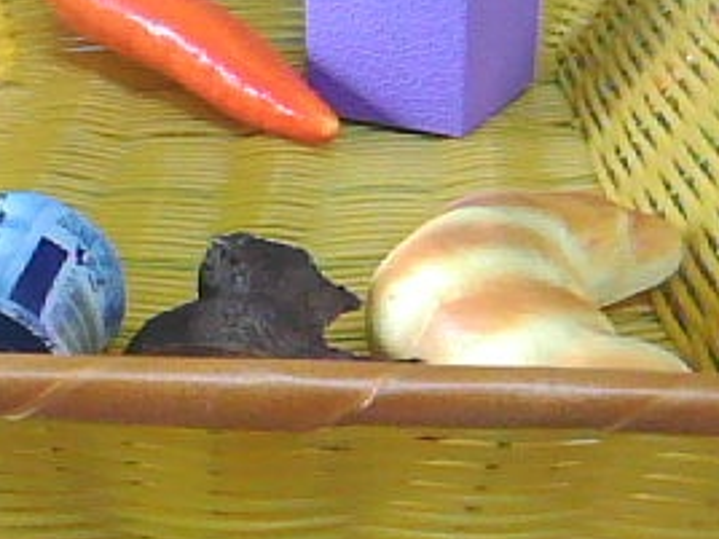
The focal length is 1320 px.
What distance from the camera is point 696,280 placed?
350 millimetres

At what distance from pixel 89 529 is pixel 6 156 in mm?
235

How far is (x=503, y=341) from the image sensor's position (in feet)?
0.92

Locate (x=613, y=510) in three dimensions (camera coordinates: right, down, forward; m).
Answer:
(0.041, 0.040, 0.225)

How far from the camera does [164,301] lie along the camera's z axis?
0.35m

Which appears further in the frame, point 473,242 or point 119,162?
point 119,162

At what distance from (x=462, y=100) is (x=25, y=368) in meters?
0.27

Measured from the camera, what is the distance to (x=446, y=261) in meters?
0.30

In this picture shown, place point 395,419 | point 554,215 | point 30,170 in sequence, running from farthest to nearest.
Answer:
point 30,170
point 554,215
point 395,419

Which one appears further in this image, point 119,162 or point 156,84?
point 156,84

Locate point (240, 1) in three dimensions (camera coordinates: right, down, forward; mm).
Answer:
(-47, -106, 529)

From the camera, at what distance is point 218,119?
465 millimetres

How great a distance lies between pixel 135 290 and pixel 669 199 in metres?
0.15

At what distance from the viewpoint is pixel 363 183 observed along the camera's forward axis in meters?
0.43

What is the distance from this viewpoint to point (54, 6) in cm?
48.4

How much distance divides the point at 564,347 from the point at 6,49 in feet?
1.01

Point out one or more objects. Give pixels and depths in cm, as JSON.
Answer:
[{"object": "yellow basket", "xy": [111, 398], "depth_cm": 19.4}]

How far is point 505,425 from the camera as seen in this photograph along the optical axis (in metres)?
0.20
